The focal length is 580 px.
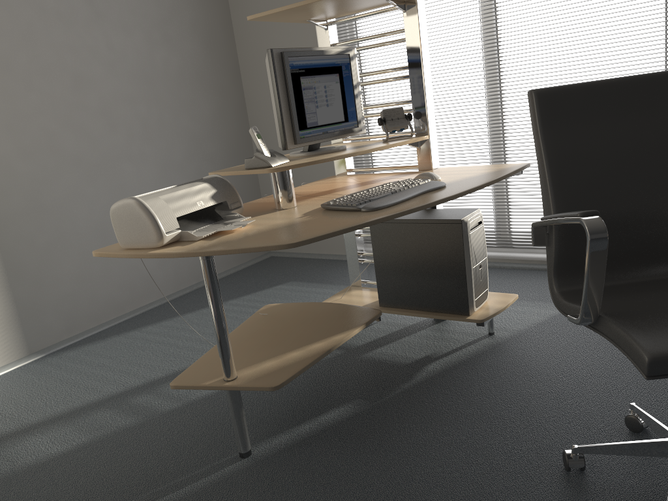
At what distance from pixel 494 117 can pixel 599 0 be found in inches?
30.0

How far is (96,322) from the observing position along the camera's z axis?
3347 millimetres

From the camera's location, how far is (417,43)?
8.18 ft

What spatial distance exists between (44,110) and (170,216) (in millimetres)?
1762

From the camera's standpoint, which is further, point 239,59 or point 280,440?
point 239,59

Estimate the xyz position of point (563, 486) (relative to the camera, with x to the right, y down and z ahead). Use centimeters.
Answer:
(62, 64, 157)

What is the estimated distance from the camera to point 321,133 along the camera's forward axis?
236 cm

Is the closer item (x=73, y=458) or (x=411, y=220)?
(x=73, y=458)

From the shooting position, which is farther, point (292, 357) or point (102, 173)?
point (102, 173)

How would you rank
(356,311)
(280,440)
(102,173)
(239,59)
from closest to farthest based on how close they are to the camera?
(280,440)
(356,311)
(102,173)
(239,59)

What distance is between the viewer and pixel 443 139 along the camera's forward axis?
3665mm

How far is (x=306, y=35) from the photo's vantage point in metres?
3.80

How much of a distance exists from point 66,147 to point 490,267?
8.27ft

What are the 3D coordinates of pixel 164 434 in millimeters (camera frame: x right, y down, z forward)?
(-623, 675, 2120)

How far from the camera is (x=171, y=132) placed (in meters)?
3.73

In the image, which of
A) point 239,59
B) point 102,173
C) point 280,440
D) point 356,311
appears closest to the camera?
point 280,440

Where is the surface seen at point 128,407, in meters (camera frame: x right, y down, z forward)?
(-0.84, 0.64, 2.37)

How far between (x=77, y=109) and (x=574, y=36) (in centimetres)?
268

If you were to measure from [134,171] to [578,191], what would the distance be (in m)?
2.74

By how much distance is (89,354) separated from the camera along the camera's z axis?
3004mm

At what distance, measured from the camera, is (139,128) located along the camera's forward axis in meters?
3.53

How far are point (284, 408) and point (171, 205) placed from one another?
889mm

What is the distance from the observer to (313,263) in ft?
13.6
